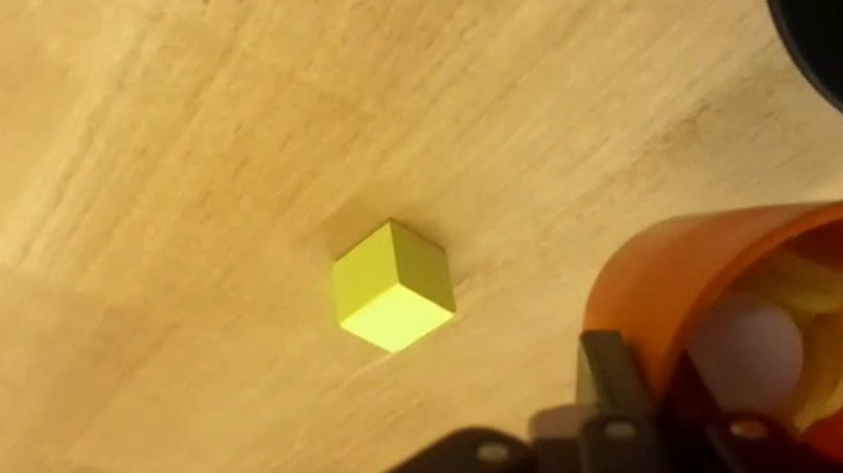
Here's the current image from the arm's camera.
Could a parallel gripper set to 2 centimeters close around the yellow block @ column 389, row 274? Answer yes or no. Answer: no
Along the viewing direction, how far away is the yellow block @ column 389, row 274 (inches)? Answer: I'd say 12.9 inches.
